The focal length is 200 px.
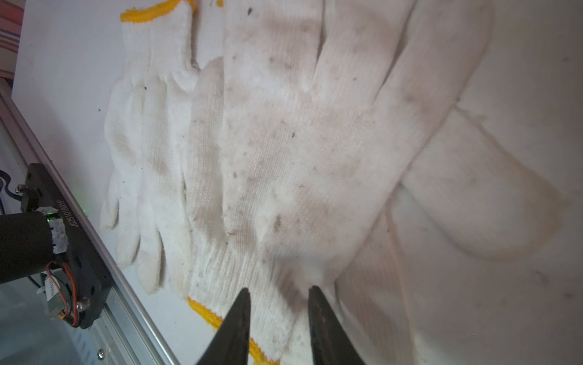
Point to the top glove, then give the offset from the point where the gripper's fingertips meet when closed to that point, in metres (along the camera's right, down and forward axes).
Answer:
(299, 142), offset (0.009, -0.069, 0.008)

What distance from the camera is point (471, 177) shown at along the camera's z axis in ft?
0.270

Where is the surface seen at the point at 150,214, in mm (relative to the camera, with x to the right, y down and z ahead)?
(-105, 24, 163)

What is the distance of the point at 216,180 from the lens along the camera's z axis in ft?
0.412

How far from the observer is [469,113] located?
0.083 meters

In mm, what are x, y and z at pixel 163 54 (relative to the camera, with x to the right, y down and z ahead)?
(-86, -86, 148)

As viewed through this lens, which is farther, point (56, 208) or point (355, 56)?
point (56, 208)

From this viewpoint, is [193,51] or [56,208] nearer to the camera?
[193,51]

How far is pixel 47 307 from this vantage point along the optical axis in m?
0.224

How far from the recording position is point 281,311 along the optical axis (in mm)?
112

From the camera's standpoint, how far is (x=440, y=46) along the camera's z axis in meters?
0.084

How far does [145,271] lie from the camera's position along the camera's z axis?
17.2cm

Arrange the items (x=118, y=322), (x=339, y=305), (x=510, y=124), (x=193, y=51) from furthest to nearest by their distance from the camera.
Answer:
(x=118, y=322) > (x=193, y=51) > (x=339, y=305) > (x=510, y=124)

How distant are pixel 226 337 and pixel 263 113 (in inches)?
3.60

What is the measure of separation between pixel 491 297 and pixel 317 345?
76 millimetres

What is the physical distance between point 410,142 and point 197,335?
7.40 inches

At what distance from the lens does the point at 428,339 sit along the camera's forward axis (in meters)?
0.093

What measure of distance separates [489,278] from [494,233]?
0.017m
